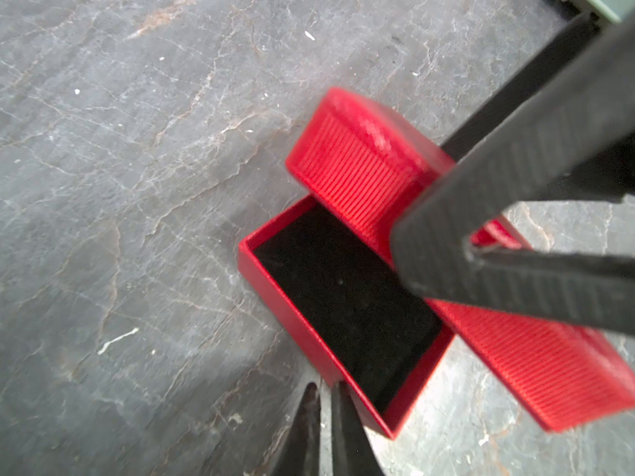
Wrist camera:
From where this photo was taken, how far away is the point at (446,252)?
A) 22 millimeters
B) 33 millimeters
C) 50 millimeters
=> C) 50 millimeters
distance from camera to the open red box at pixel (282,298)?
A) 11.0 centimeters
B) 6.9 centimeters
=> A) 11.0 centimeters
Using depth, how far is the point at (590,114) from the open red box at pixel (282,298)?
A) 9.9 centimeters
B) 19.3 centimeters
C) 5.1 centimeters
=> A) 9.9 centimeters
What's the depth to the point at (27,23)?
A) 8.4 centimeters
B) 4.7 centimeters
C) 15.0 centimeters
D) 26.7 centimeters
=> C) 15.0 centimeters
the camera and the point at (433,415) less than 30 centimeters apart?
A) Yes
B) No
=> A) Yes
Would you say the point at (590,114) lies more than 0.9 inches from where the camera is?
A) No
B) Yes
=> B) Yes
